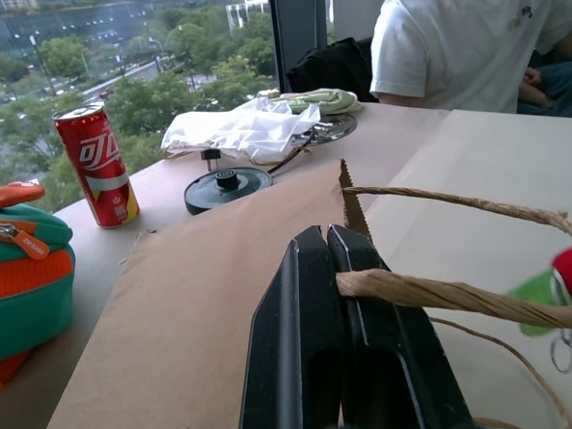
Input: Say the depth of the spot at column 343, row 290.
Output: approx. 6.5 centimeters
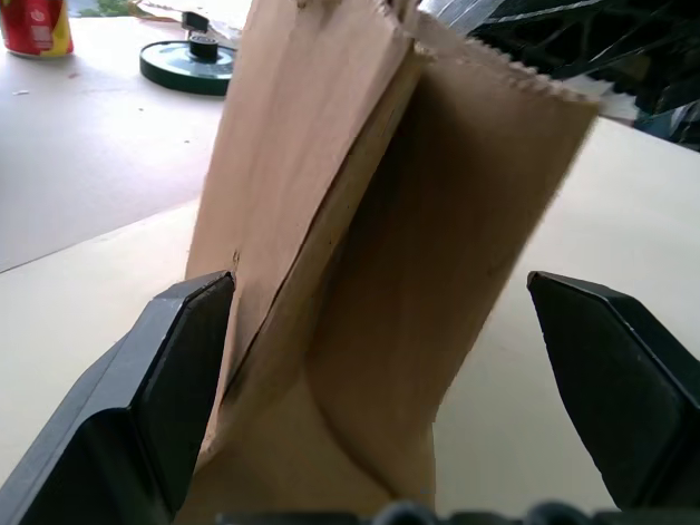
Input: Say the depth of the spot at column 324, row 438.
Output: approx. 11.5 centimeters
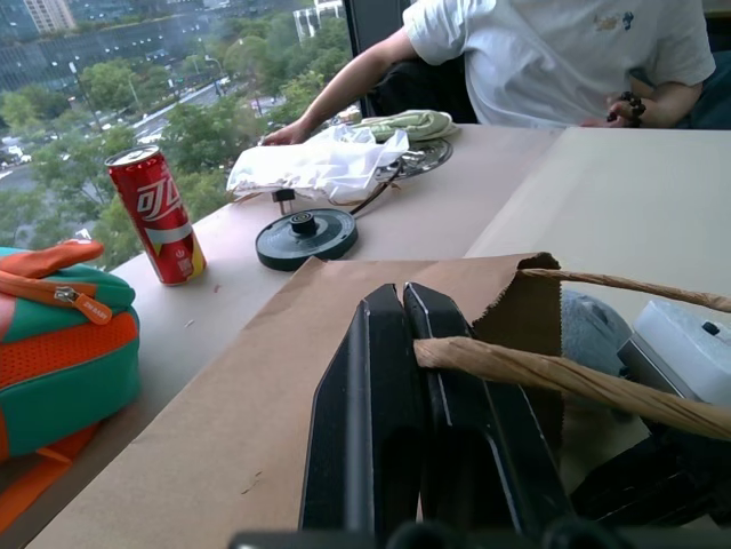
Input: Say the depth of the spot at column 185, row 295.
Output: approx. 46.6 centimeters
